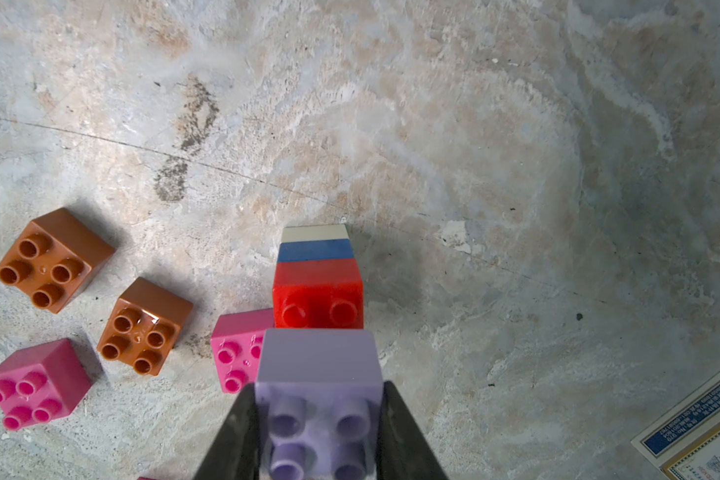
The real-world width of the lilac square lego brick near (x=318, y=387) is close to 30 mm.
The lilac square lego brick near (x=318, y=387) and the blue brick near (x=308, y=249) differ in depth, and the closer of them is the lilac square lego brick.
